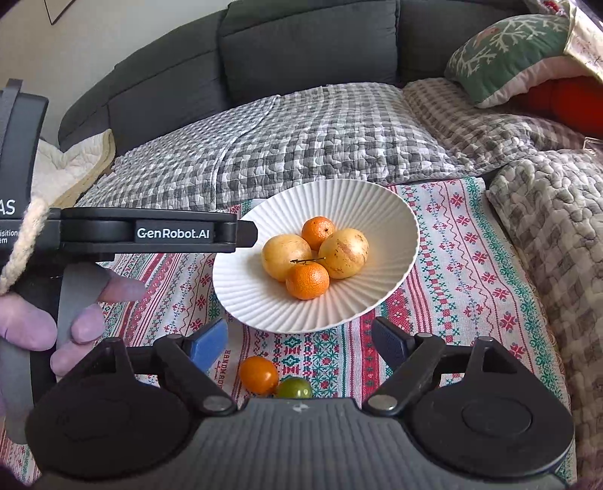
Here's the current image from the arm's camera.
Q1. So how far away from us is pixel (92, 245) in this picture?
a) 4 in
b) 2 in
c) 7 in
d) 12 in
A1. a

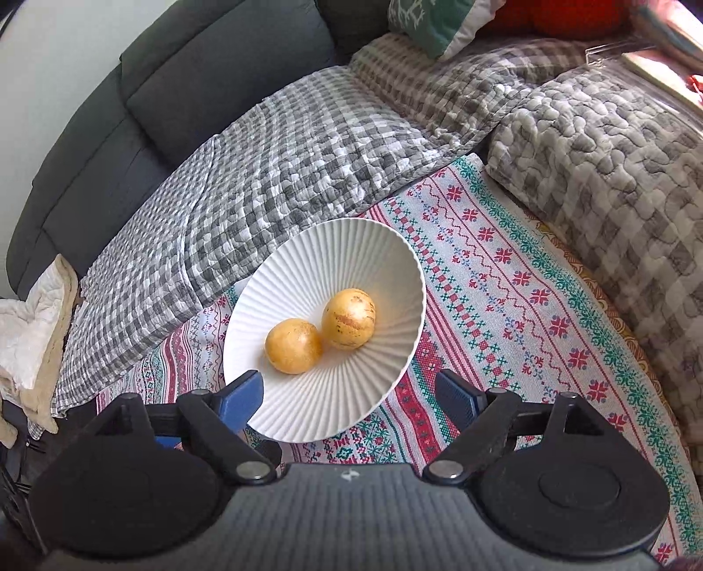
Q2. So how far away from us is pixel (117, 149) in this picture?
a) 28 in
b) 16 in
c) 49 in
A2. a

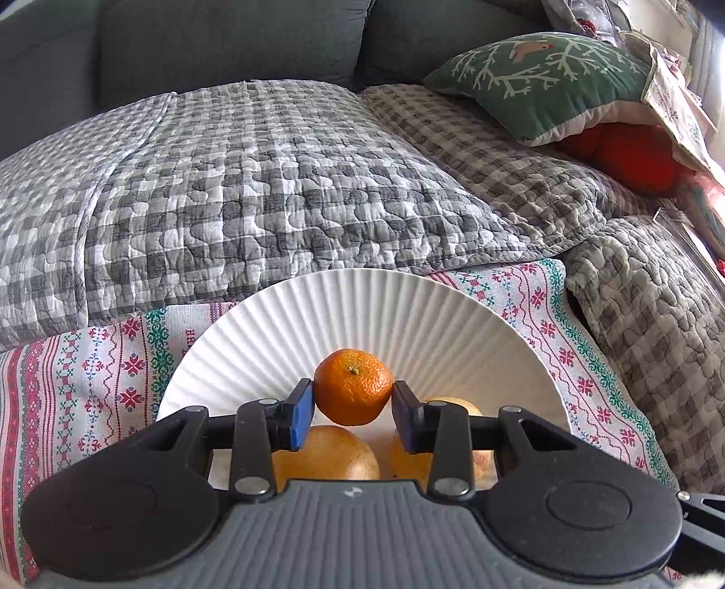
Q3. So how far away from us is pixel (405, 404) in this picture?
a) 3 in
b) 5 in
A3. b

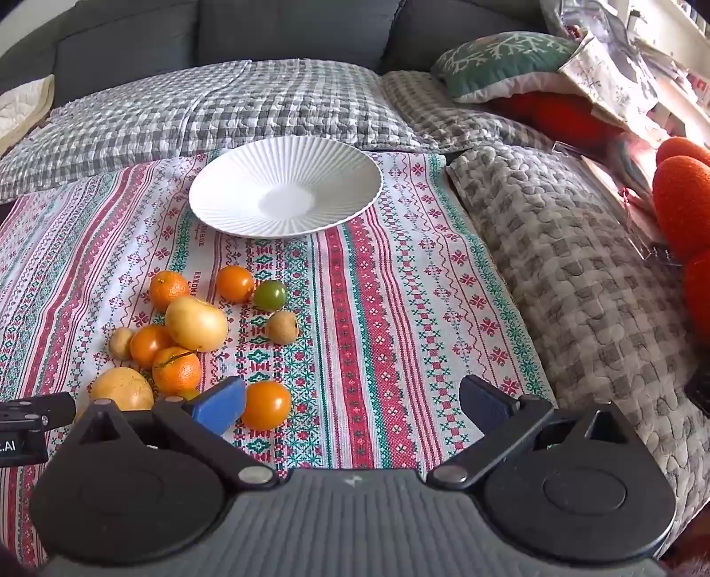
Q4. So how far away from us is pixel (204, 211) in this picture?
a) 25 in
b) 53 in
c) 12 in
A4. c

